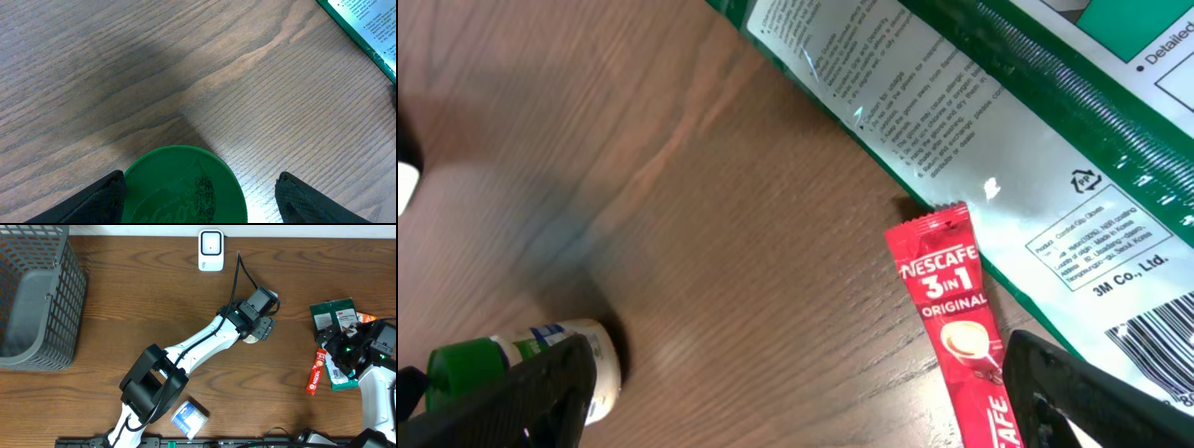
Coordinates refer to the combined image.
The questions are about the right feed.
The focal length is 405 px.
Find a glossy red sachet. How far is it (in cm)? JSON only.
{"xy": [953, 310], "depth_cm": 15.7}
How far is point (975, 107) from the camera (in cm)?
14.4
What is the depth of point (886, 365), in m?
0.19
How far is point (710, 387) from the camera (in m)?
0.24
